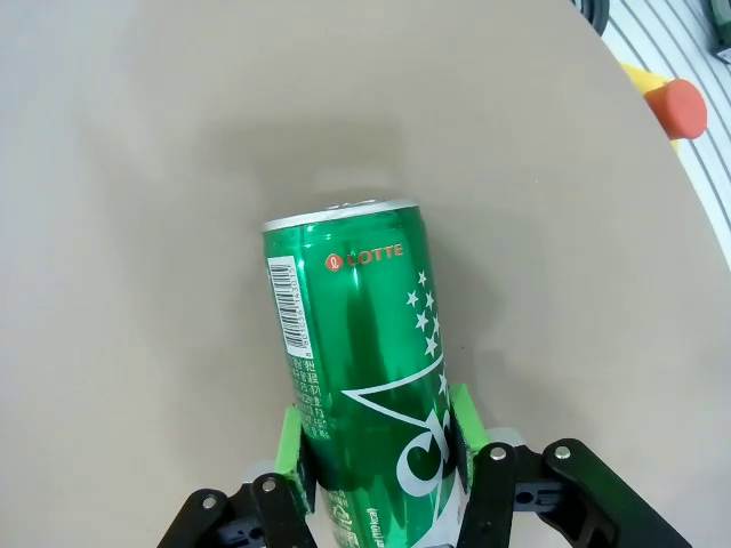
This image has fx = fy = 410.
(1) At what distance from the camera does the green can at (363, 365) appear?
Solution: 116 millimeters
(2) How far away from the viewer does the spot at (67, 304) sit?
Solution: 157 millimeters
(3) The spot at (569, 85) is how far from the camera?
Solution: 151 millimeters
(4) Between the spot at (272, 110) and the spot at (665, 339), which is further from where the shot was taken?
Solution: the spot at (665, 339)
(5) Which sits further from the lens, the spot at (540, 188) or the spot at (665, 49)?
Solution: the spot at (665, 49)
